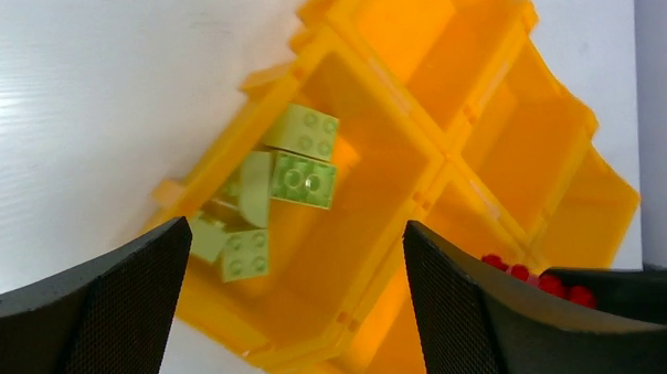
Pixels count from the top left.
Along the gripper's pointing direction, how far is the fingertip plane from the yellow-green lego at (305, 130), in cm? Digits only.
12.9
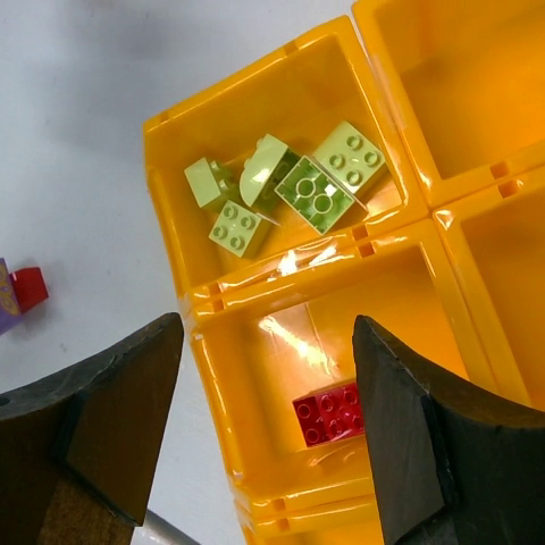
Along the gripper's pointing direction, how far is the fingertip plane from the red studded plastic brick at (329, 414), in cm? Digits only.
2.9
